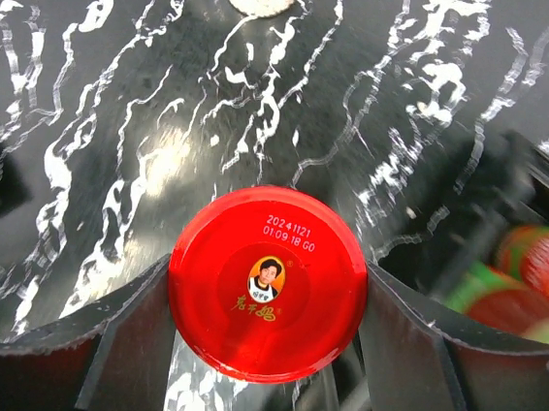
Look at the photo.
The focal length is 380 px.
Tell me the distance from the camera to the point at (386, 235). Reply in plain English.
286 millimetres from the camera.
Estimate the camera's range to the point at (470, 26). Reply in plain English.
Close to 269 millimetres.
Find the distance between the point at (159, 190) and the camera. Reply in plain English.
I'd say 285 millimetres.
What is the Euclidean distance between the point at (154, 69) and the point at (386, 235)? Reply in plain English.
Best guess: 210 millimetres.
Give me the depth of the point at (302, 303). Reply in plain English.
It's roughly 121 millimetres from the lens.
At what distance from the camera does the point at (297, 52) appear? Reply in plain English.
About 273 millimetres from the camera.
